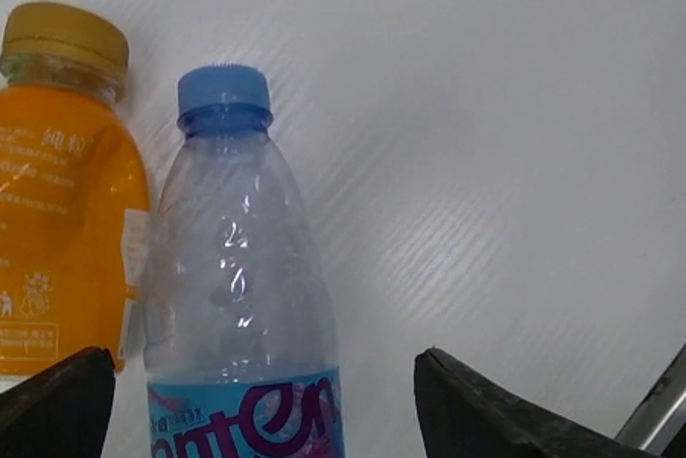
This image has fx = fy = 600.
(1) To shift the view from the blue-labelled bottle located at <241, 355> toward the orange cap located at <41, 28>, should the camera pan left or right?
a) left b) right
Solution: a
(2) If a cloth is pulled across the picture starting from the right edge, which gets covered first: the orange cap located at <41, 28> or the blue-labelled bottle located at <241, 355>?
a) the blue-labelled bottle b) the orange cap
Solution: a
